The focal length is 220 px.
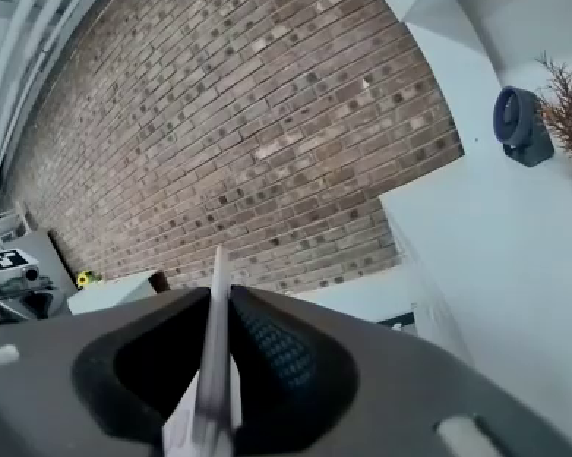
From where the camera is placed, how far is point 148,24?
2.248ft

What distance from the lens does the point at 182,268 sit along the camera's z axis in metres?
1.311

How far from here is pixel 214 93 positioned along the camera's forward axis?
0.837 meters

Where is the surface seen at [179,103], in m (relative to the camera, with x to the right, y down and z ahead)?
(-0.498, -0.603, 0.870)

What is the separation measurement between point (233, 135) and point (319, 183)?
17.36 inches

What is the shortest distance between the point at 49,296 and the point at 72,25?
72.87 inches

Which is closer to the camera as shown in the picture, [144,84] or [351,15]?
[351,15]

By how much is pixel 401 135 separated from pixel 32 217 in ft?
11.608

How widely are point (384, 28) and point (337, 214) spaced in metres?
0.793

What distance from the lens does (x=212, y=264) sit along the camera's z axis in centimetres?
124.6

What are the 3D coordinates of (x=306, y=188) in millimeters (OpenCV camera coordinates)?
(93, -174, 982)

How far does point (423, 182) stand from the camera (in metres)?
0.754

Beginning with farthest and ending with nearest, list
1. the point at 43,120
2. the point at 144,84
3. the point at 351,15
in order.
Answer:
the point at 43,120 → the point at 144,84 → the point at 351,15

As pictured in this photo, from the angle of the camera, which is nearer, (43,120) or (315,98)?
(315,98)

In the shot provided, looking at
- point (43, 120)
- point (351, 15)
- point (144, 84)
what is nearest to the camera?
point (351, 15)

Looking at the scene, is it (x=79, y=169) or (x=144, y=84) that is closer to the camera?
(x=144, y=84)

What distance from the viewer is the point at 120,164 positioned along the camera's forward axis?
1062mm

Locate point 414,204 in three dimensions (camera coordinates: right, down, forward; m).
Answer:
(0.467, -0.072, 0.789)

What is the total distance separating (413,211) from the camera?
0.801 m

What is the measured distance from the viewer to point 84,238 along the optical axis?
56.18 inches

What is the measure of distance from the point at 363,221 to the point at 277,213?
38.9cm

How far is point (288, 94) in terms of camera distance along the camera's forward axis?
2.674 ft

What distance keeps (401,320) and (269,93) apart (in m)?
1.255
